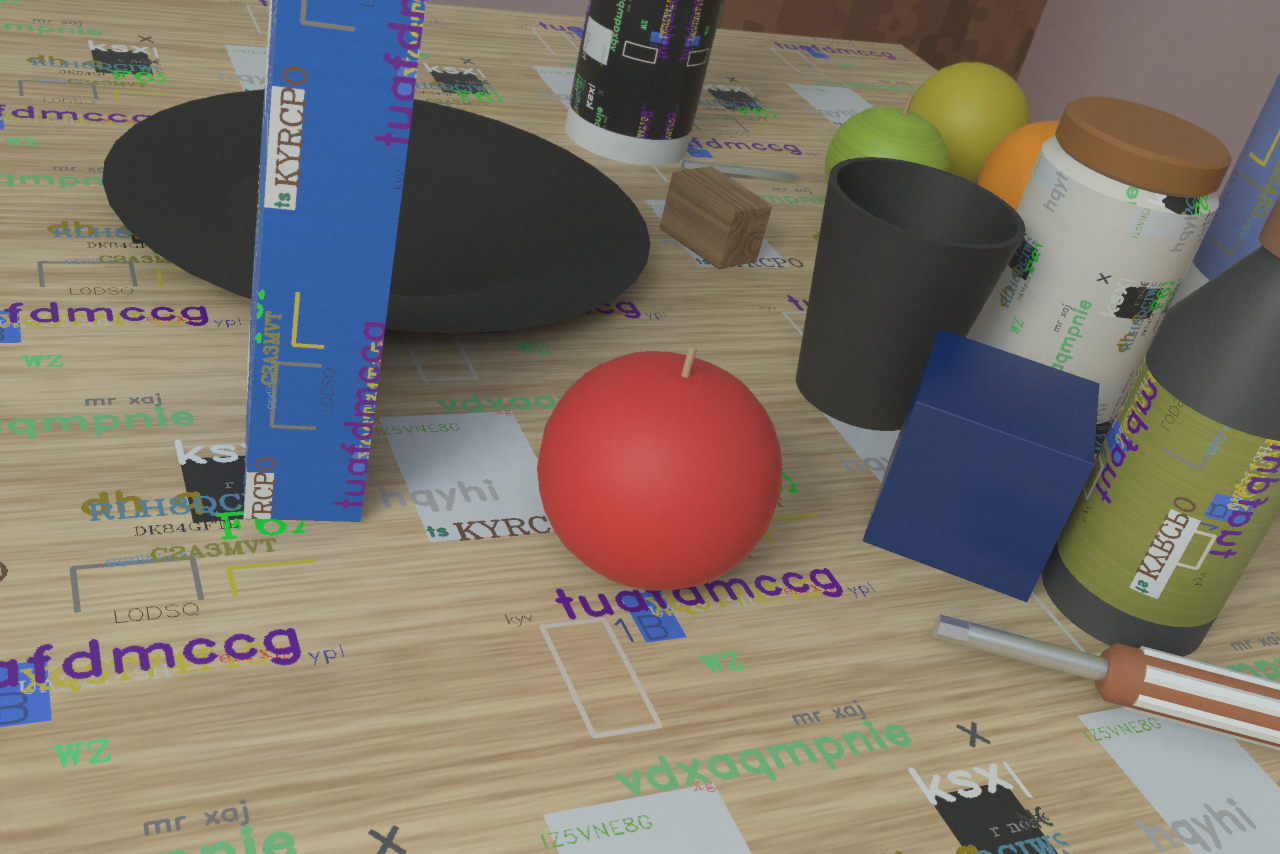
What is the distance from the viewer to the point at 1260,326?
405mm

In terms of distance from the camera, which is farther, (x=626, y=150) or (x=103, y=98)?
(x=626, y=150)

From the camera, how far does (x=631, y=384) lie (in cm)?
40.4

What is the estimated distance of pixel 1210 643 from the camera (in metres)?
0.476

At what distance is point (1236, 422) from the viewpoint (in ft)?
1.349

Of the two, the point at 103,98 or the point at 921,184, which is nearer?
the point at 921,184

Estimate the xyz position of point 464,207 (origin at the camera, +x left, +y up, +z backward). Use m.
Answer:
(0.082, 0.103, -0.631)

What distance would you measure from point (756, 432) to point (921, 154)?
334mm

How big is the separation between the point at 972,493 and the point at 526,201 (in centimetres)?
28.2

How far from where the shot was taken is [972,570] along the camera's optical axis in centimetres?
47.3

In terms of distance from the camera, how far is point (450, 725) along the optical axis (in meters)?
0.369

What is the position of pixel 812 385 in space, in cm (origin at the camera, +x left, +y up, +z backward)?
(-7.0, 1.7, -55.1)

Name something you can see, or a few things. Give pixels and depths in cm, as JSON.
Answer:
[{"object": "ball", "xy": [971, 112], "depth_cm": 75.2}]

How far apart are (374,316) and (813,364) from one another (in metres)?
0.216

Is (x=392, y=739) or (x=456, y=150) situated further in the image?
(x=456, y=150)

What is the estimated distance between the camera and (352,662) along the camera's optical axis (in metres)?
0.381

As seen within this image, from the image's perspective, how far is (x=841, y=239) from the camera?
51.2 cm

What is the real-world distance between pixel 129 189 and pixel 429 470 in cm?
19.8
